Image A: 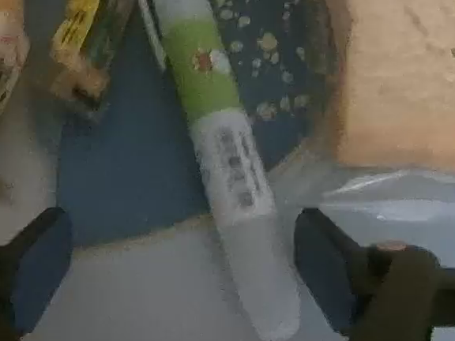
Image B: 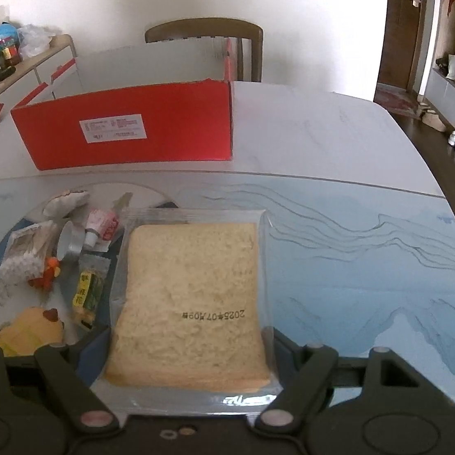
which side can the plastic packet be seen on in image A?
Right
